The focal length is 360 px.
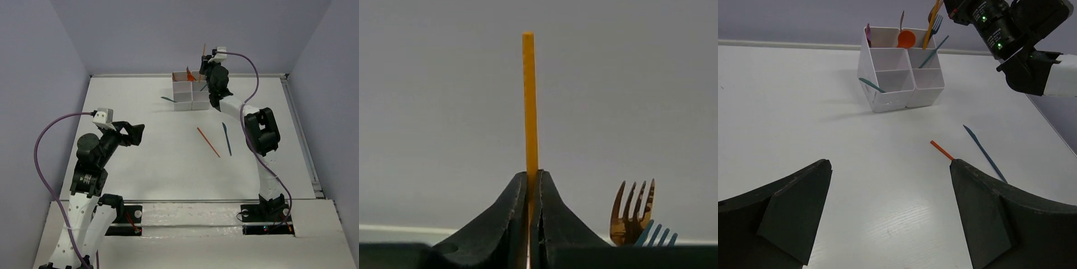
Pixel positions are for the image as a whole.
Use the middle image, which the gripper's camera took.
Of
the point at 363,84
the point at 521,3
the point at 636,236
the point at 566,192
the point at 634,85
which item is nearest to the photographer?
the point at 636,236

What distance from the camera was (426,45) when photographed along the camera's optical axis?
11.55 inches

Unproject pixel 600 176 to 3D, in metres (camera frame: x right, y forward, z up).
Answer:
(0.062, 0.359, -0.042)

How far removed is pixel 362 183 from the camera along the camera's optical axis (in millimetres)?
449

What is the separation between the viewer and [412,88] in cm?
32.8

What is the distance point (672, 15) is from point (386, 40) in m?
0.223

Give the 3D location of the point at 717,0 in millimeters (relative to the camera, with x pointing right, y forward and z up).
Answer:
(116, 229, 87)

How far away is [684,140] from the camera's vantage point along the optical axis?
0.308m

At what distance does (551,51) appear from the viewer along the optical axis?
27.6 centimetres

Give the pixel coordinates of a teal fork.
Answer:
(657, 232)

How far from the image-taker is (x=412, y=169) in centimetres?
41.0

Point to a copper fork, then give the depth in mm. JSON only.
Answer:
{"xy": [636, 215], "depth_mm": 210}

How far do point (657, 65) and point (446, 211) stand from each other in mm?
314

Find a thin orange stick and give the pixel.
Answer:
[528, 96]

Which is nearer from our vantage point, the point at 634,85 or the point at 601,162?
the point at 634,85

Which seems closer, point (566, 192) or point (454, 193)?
point (566, 192)

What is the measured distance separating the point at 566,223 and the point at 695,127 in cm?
24.1

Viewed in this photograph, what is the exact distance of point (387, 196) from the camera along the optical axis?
1.502 feet

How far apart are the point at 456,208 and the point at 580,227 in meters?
0.378

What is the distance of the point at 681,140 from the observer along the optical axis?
0.308 meters
